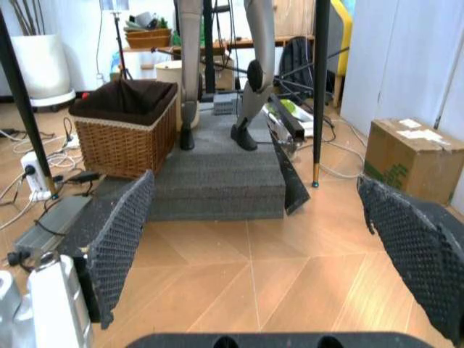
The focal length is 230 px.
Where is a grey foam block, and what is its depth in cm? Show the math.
Location: (217, 170)
Edge pixels: (163, 166), (279, 165)
Span in pixels = sqrt((279 - 163)^2 + (166 - 165)^2) = 116 px
True span: about 52.1 cm
Distance from the camera = focal length * true span / span in pixels = 230 * 52.1 / 116 = 103.3 cm
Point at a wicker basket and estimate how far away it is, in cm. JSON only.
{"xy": [130, 127], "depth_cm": 90.1}
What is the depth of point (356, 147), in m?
1.440
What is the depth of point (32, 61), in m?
2.034
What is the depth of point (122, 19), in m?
2.307
